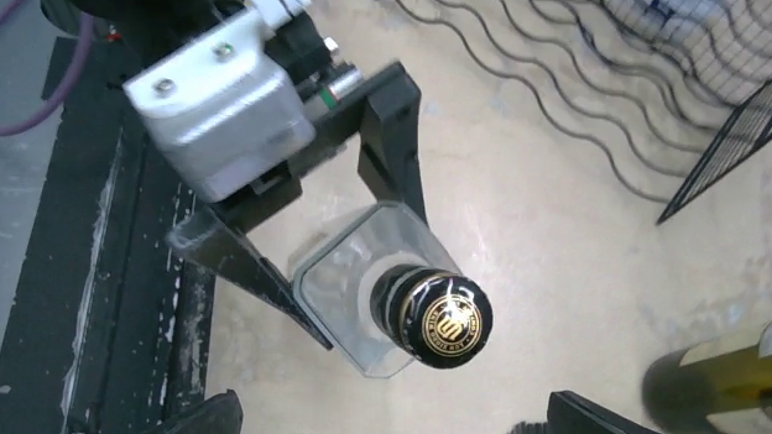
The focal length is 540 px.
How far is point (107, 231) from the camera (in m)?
0.41
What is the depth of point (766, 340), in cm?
33.0
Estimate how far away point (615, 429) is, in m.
0.10
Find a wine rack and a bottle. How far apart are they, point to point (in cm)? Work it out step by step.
Wine rack: at (668, 56), depth ≈ 59.3 cm
Bottle: at (387, 297), depth ≈ 16.9 cm
Offset in the image plane ≈ 38.9 cm
Depth offset = 59.3 - 16.9 = 42.4 cm
Straight-line distance = sqrt(offset in the image plane^2 + depth offset^2) = sqrt(38.9^2 + 42.4^2) = 57.5 cm
